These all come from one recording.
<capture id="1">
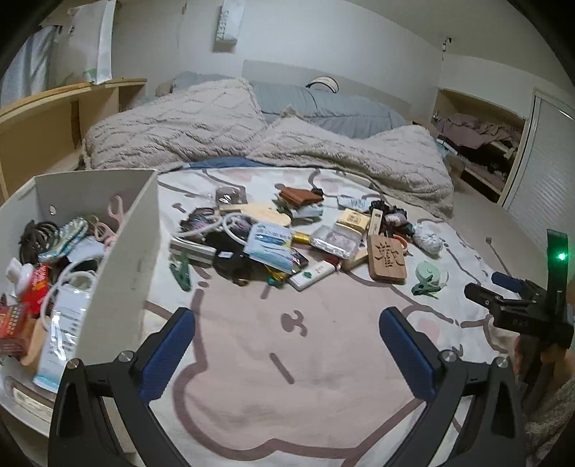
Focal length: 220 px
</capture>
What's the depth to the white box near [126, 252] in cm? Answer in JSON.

{"value_cm": 15.7}

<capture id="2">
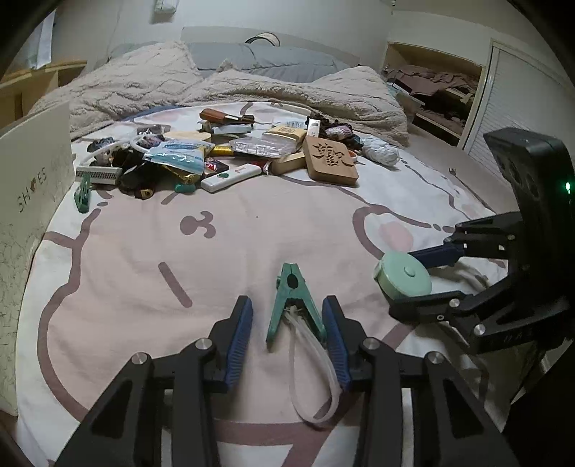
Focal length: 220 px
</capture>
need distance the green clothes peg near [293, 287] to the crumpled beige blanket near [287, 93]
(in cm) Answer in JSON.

{"value_cm": 53.9}

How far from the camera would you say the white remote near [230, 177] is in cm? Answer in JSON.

{"value_cm": 21.4}

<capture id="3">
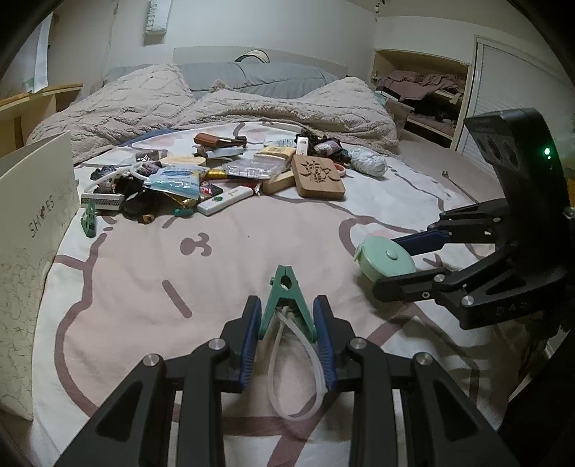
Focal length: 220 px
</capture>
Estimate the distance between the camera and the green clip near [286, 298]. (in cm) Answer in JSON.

{"value_cm": 11.9}

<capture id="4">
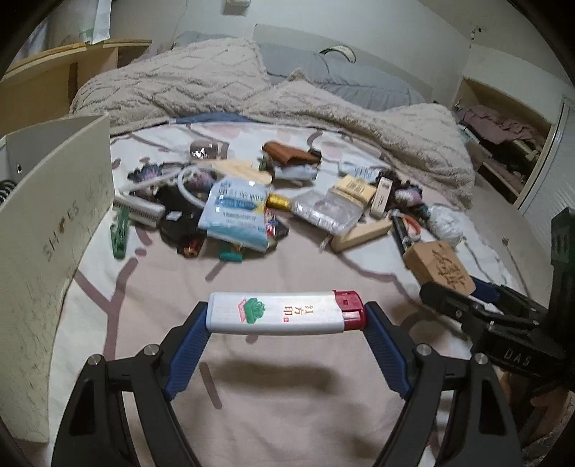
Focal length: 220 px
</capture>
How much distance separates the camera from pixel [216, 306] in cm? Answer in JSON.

{"value_cm": 10.6}

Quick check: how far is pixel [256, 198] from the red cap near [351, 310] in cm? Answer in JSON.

{"value_cm": 16.6}

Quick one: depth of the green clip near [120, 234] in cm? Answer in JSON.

{"value_cm": 17.2}

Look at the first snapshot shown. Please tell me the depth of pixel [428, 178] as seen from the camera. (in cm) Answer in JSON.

{"value_cm": 53.6}

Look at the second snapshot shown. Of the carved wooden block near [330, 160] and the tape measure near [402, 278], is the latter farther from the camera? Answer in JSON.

{"value": false}

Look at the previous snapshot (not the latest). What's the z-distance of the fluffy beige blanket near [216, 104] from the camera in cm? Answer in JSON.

{"value_cm": 53.2}

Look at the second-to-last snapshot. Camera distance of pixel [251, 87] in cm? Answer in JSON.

{"value_cm": 76.2}

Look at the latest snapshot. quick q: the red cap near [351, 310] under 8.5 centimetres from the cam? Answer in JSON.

{"value": false}

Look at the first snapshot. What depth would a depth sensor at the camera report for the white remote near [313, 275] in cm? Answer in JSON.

{"value_cm": 29.4}

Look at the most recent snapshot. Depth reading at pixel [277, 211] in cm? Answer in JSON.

{"value_cm": 26.7}

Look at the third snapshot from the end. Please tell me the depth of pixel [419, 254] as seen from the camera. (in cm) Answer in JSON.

{"value_cm": 16.4}

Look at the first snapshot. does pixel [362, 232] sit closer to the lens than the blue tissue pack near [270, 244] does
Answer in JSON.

{"value": false}

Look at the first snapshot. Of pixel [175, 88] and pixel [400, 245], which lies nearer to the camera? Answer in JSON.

{"value": "pixel [400, 245]"}

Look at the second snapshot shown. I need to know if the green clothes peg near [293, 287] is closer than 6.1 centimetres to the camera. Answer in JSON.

{"value": false}

